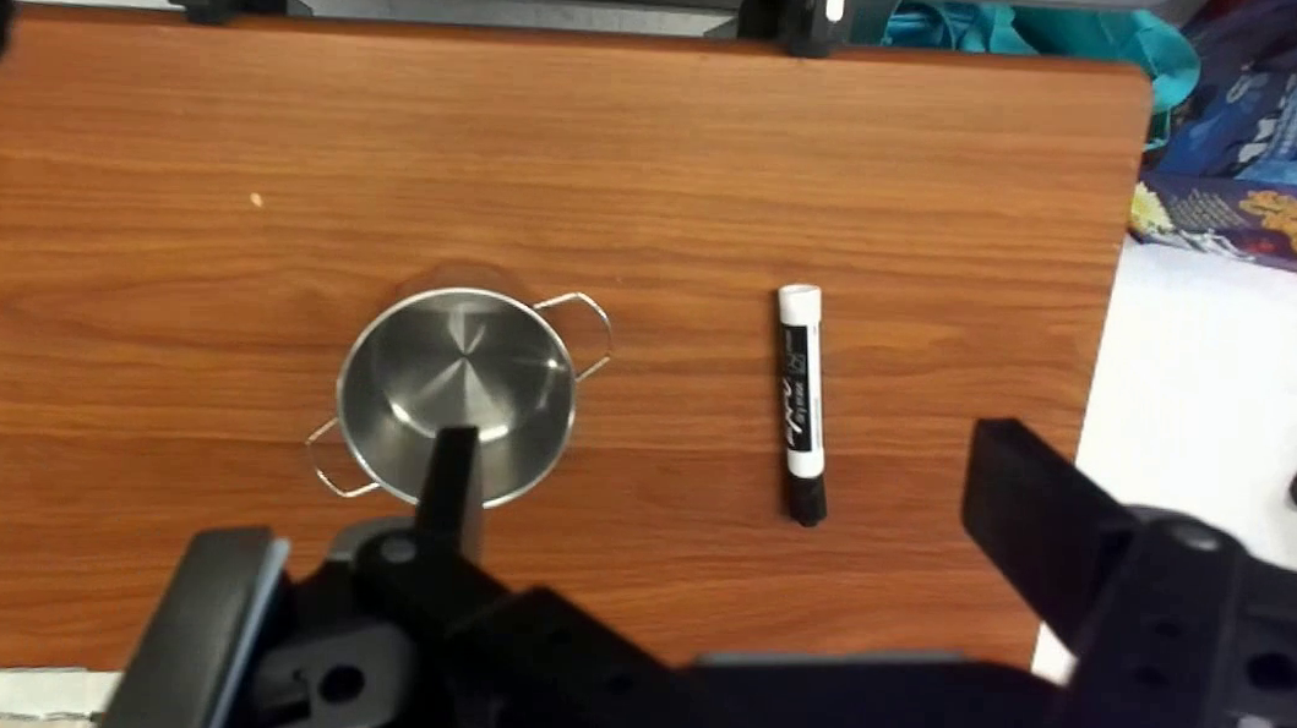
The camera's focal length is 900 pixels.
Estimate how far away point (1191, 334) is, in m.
1.388
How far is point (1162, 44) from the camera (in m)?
0.855
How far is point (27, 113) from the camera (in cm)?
39.1
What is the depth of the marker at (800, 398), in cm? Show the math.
Physical size: about 12.5 cm
Opposite edges: (797, 284), (804, 526)
Size in the image = sqrt((804 - 797)^2 + (526 - 284)^2) = 242 px
Distance from the camera = focal length * physical size / size in the image = 900 * 12.5 / 242 = 46.5 cm
